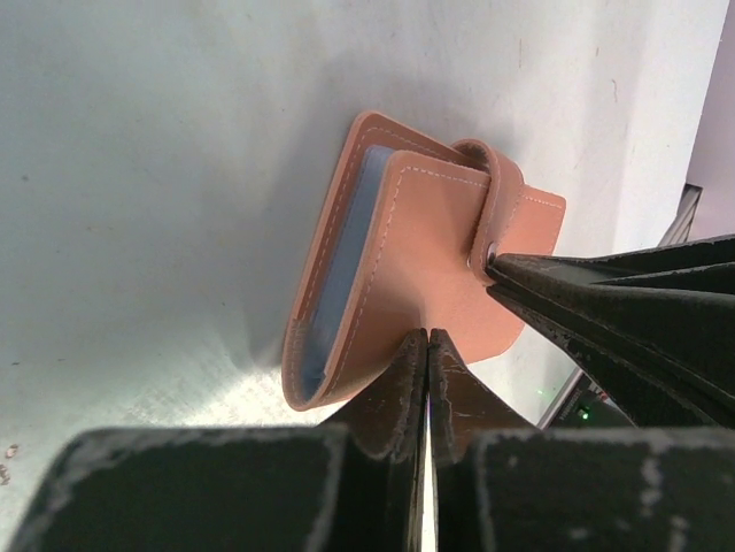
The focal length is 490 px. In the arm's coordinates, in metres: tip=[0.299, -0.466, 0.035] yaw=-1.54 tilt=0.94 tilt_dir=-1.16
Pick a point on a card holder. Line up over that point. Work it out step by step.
Card holder: at (434, 207)
Where the gripper would land: (372, 308)
Error right in the picture ≈ 0.003 m
Error up in the picture ≈ 0.041 m
Picture right, in the arm's axes = (cos(yaw), sin(yaw)) = (cos(-1.54), sin(-1.54)) = (0.031, -1.000)
Picture up, in the arm's axes = (-sin(yaw), cos(yaw)) = (1.000, 0.031)
Move = error right × picture right + error up × picture up = 0.003 × (0.031, -1.000) + 0.041 × (1.000, 0.031) = (0.041, -0.002) m
Target = tip + move = (0.299, -0.466) + (0.041, -0.002) = (0.340, -0.468) m
Distance to move = √(0.041² + (-0.002)²) = 0.041 m
Lined up before moving (within 0.02 m)? 0.041 ≥ 0.02, so no
